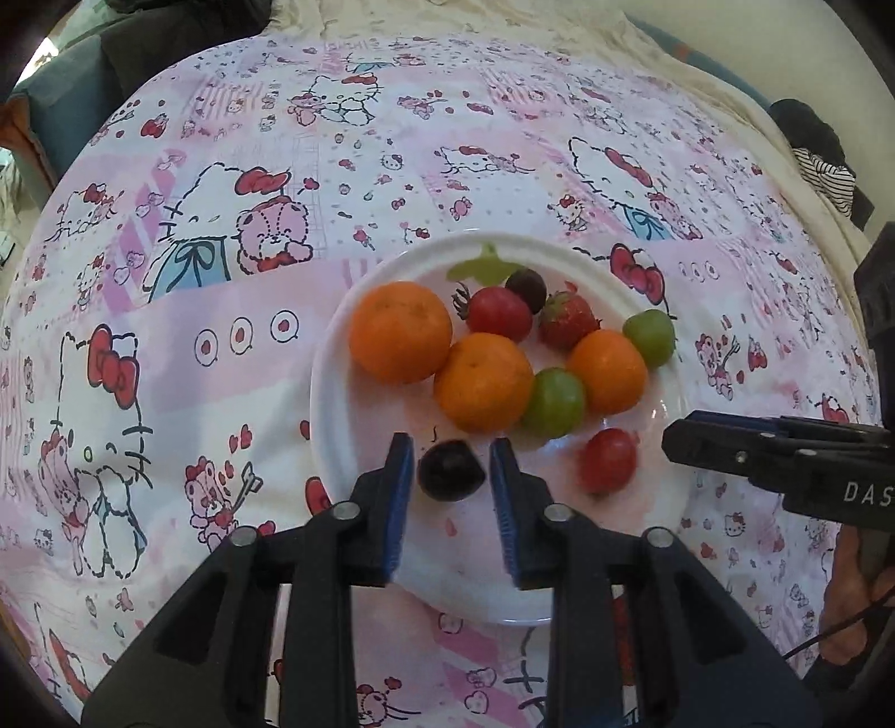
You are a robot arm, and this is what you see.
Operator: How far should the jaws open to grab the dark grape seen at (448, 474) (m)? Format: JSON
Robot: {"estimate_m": 0.026}
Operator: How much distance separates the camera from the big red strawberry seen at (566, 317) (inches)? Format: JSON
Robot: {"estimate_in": 6.8}
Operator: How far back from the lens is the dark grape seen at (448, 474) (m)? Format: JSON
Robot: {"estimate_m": 0.135}
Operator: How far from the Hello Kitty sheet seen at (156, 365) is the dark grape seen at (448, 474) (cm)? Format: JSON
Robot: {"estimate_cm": 15.0}
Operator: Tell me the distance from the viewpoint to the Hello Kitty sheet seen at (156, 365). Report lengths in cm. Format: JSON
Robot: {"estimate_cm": 12.3}
